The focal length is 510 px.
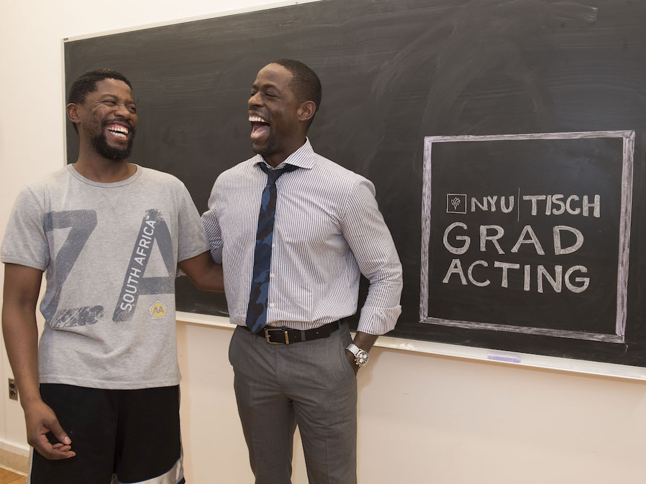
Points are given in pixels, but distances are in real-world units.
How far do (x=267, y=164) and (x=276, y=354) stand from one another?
596 millimetres

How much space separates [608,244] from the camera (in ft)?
5.03

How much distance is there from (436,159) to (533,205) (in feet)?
1.12

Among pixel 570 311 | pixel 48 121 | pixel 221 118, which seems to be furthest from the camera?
pixel 48 121

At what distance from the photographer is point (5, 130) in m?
2.56

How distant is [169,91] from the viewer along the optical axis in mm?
2148

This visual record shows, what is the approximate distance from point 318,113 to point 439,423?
1.19 metres

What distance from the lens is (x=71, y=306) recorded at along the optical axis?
1.36 metres

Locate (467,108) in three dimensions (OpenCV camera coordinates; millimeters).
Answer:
(469, -434, 1664)

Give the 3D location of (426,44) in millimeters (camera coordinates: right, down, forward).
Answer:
(343, -655, 1694)

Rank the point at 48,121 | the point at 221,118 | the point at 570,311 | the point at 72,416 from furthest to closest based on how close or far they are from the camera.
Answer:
the point at 48,121 > the point at 221,118 > the point at 570,311 > the point at 72,416

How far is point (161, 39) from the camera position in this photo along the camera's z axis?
2.14 meters

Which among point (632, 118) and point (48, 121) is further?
point (48, 121)

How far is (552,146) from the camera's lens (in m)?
1.57

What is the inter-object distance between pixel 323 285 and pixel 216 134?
874 millimetres

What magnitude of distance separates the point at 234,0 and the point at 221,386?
1588 mm

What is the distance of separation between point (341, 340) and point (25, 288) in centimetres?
90

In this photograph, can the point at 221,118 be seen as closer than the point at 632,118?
No

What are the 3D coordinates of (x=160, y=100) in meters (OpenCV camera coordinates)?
(-0.69, -0.60, 2.17)

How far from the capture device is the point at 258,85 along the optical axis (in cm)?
158

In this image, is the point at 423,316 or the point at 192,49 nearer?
the point at 423,316

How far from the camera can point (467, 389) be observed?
175 cm

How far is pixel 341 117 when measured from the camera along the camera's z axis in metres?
1.83
